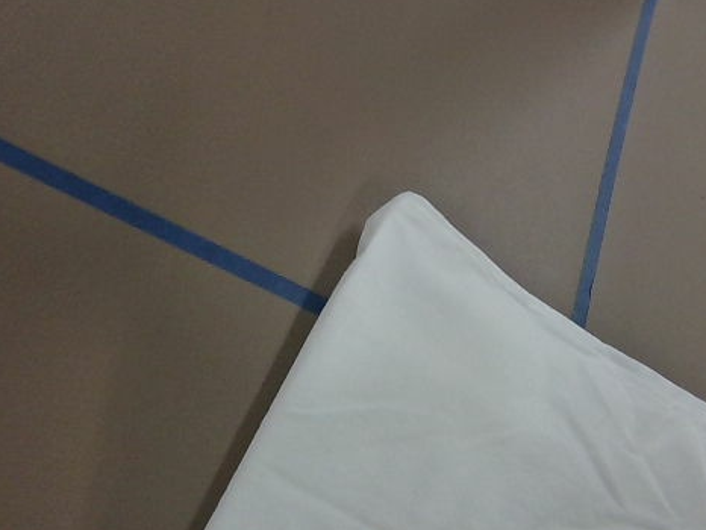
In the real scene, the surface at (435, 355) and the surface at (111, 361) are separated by 15.5 centimeters, point to point.
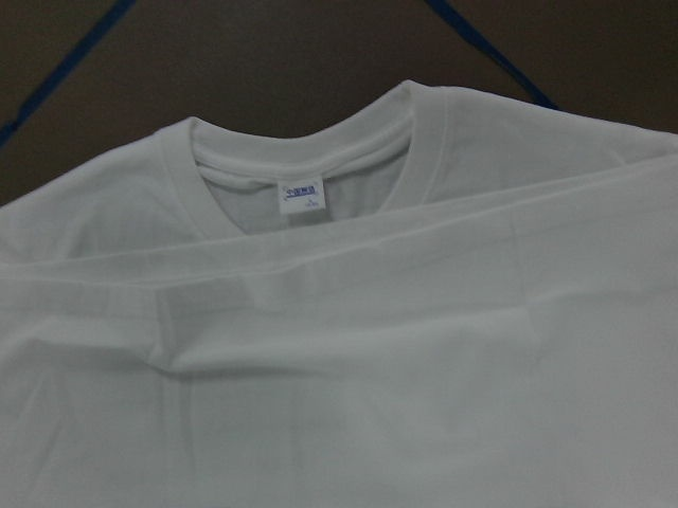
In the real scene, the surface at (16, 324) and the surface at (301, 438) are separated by 21.5 centimeters, point to point.
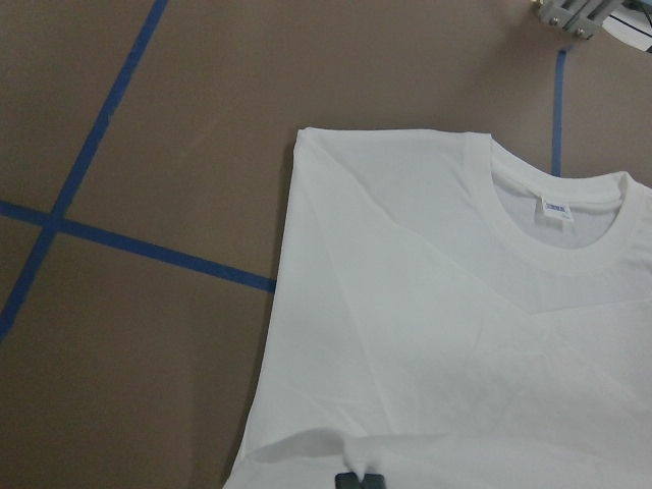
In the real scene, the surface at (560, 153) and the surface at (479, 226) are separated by 13.6 centimeters, point to point.
